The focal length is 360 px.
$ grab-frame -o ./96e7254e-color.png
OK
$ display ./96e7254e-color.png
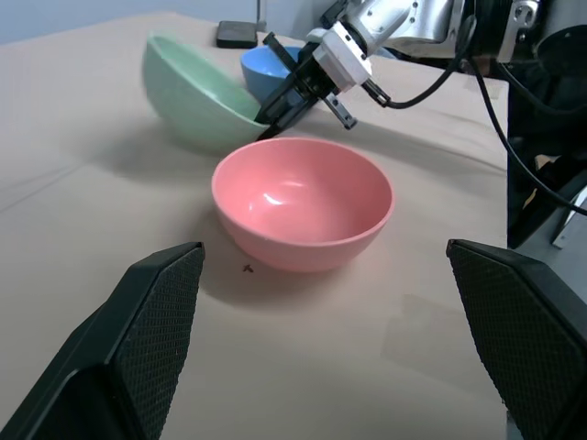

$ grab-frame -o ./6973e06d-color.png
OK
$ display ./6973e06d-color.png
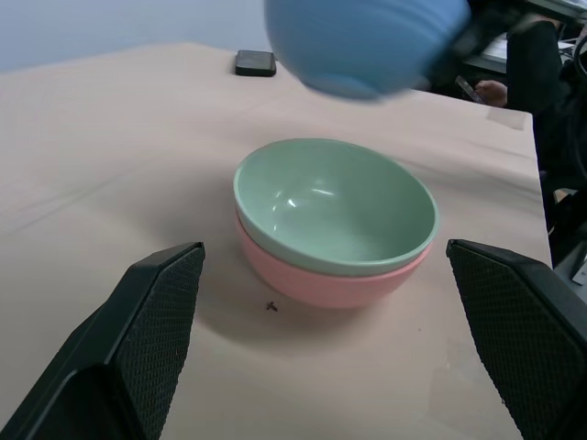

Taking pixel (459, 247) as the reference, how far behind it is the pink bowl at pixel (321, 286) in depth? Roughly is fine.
11 centimetres
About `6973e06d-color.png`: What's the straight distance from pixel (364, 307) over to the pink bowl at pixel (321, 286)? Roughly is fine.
6 centimetres
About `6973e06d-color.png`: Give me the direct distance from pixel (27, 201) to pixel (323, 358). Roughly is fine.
30 centimetres
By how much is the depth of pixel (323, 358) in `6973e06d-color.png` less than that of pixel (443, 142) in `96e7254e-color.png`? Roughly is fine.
22 centimetres
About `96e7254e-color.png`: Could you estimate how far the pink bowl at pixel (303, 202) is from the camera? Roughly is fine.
32 centimetres
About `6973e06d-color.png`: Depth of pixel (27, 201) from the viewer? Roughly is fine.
33 centimetres
